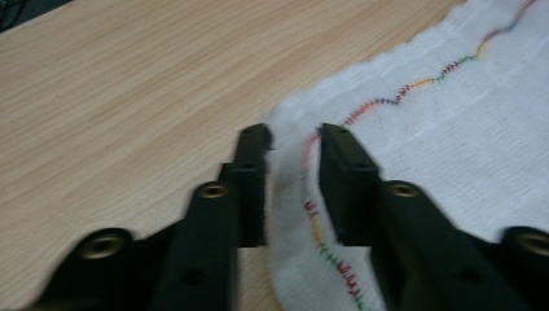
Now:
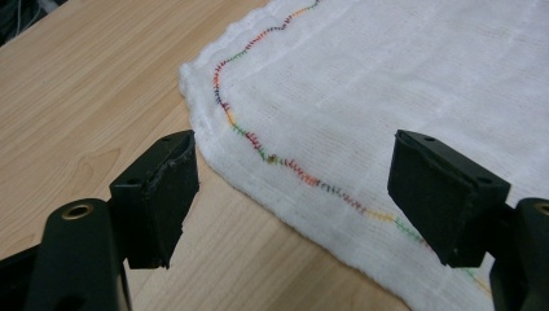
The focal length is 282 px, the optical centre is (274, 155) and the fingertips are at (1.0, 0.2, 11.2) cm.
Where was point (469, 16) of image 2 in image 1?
out of view
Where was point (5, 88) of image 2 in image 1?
[2, 92]
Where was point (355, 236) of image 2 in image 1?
out of view
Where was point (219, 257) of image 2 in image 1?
out of view
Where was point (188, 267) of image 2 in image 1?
out of view
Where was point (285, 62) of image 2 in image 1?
[400, 159]
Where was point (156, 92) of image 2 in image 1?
[208, 153]
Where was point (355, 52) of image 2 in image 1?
[498, 168]
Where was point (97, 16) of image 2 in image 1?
[142, 16]
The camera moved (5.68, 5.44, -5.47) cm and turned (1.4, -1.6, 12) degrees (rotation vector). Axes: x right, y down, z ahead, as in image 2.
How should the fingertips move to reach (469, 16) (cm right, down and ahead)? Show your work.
Same point in image 1: out of view, so can't triangulate
Depth by eye ≈ 18.3 cm
Right of the camera ≈ 12.8 cm
Down from the camera ≈ -9.2 cm
Offset = (right, down, depth) - fingertips = (12.8, -9.2, 18.3) - (1.0, 0.2, 11.2) = (11.8, -9.4, 7.1) cm
Between the fingers? no
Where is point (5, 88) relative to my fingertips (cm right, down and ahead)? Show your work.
Same point in image 1: (2, 92)
Lens distortion: small
With the camera's turn undone = (2, 92) rotated by (-1.4, 1.6, -12) degrees = (11, 156)
Parallax in y = 156 - 88 = 68 px
Pixels from centre = 156 - 155 = 1 px
Depth = (focal length * move down - pixels from centre * move ahead) / parallax = (282 * 5.44 - 1 * (-5.47)) / 68 = (1534.08 - (-5.47)) / 68 = 1539.55 / 68 = 22.6 cm
Right of the camera = (x - centre x) * depth / focal length = (5 - 274) * 22.6 / 282 = -21.6 cm
Down from the camera = (y - centre y) * depth / focal length = (88 - 155) * 22.6 / 282 = -5.4 cm
Offset = (right, down, depth) - fingertips = (-21.6, -5.4, 22.6) - (1.0, 0.2, 11.2) = (-22.6, -5.6, 11.4) cm
Between the fingers? no
